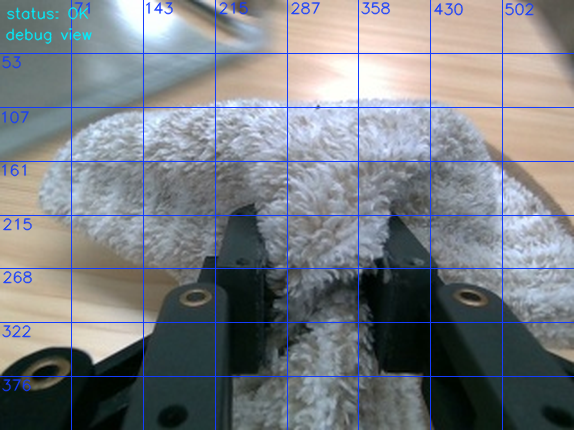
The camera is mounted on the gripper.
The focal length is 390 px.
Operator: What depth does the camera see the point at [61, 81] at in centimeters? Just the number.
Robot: 24.7
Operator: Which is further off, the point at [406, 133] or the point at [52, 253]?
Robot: point at [52, 253]
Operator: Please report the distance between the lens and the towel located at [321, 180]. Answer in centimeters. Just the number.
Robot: 8.8
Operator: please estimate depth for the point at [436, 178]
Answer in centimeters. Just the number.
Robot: 10.4
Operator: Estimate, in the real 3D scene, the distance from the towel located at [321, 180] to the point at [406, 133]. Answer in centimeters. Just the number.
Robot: 2.7
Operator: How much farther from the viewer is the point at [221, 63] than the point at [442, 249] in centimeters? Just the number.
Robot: 16.5
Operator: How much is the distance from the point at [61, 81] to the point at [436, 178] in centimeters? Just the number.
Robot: 24.6
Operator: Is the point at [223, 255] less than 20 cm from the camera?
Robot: Yes
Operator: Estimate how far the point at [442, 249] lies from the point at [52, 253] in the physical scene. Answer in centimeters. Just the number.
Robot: 15.7
